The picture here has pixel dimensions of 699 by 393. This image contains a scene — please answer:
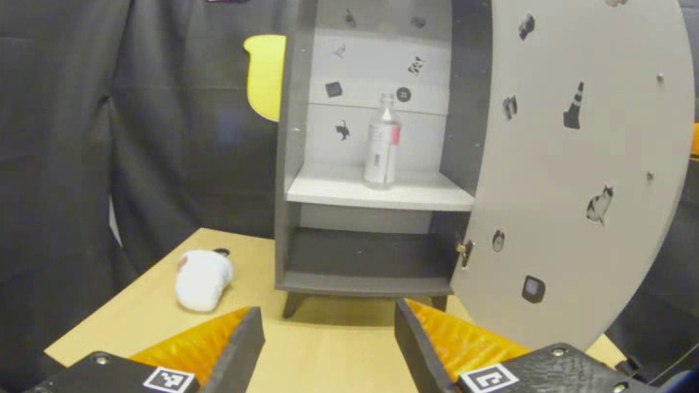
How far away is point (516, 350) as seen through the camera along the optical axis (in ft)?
0.317

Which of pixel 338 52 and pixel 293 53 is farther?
pixel 338 52

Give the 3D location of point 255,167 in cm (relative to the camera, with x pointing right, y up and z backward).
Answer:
(-30.5, 10.3, -97.3)

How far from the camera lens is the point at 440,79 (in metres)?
0.741

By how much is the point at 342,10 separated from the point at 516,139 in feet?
1.940

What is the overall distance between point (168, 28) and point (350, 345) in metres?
1.224

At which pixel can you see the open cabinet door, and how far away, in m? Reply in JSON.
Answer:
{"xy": [578, 127], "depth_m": 0.288}

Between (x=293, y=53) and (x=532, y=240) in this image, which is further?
(x=293, y=53)

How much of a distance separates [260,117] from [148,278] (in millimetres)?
656

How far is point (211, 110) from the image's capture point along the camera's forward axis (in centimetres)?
89.7

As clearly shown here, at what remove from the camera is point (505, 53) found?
0.427 m

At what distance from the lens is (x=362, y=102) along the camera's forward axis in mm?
762

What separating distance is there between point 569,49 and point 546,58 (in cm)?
5.3

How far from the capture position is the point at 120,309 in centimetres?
55.7

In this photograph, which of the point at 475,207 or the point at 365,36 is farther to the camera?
the point at 365,36

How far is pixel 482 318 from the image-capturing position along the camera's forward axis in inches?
18.70

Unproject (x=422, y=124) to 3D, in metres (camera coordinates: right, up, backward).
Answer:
(0.196, 0.210, -0.782)

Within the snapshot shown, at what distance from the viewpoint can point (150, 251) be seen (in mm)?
1056
